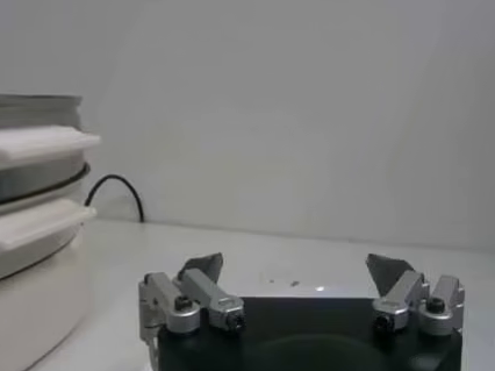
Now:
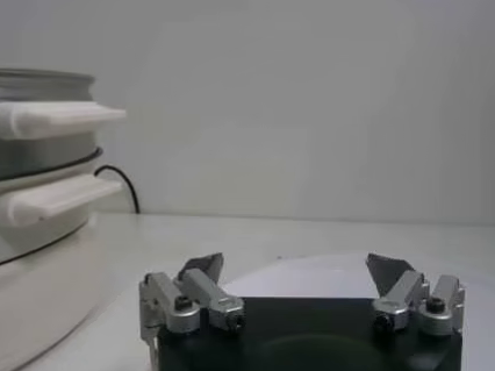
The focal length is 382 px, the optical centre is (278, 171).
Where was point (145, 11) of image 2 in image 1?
[151, 20]
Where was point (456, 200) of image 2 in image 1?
[468, 223]
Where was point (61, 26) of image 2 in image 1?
[71, 35]
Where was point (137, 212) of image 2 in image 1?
[141, 220]
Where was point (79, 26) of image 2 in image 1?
[88, 35]
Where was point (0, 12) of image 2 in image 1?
[16, 21]
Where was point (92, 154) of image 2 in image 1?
[74, 176]
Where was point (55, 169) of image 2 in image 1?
[26, 196]
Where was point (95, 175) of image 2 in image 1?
[102, 182]
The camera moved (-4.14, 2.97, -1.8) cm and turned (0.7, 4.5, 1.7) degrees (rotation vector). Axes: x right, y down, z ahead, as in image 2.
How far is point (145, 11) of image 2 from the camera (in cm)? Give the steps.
Match in image 1: (151, 20)
Lens distortion: small
Without the rotation = (151, 20) rotated by (-0.7, -4.5, -1.7) degrees = (113, 25)
Disparity in x = 113 - 145 = -32 px
Pixels from centre = 113 - 278 = -165 px
Depth = (focal length × move right - pixels from centre × move ahead) / disparity = (382 × (-4.14) - (-165) × (-1.8)) / (-32) = (-1581.48 - 297) / (-32) = -1878.48 / (-32) = 58.7 cm
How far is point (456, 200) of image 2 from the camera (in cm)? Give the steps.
Match in image 1: (468, 223)
Lens distortion: small
Without the rotation = (468, 223) rotated by (-0.7, -4.5, -1.7) degrees = (434, 221)
Disparity in x = 434 - 456 = -22 px
Pixels from centre = 434 - 278 = 156 px
Depth = (focal length × move right - pixels from centre × move ahead) / disparity = (382 × (-4.14) - 156 × (-1.8)) / (-22) = (-1581.48 - (-280.8)) / (-22) = -1300.68 / (-22) = 59.1 cm
